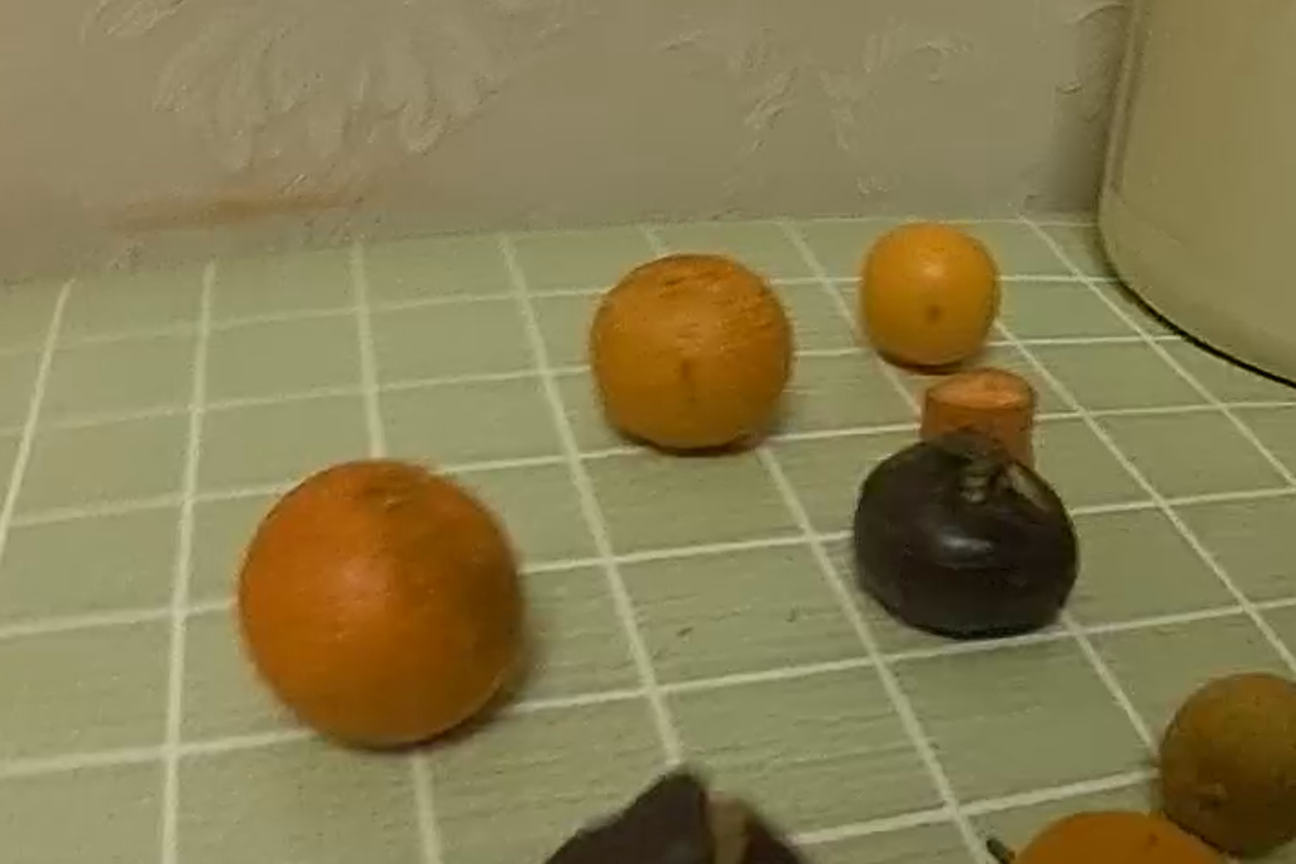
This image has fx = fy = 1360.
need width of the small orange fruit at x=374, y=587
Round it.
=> 4 centimeters
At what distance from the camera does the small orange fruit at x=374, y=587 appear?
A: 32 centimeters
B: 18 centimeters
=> B
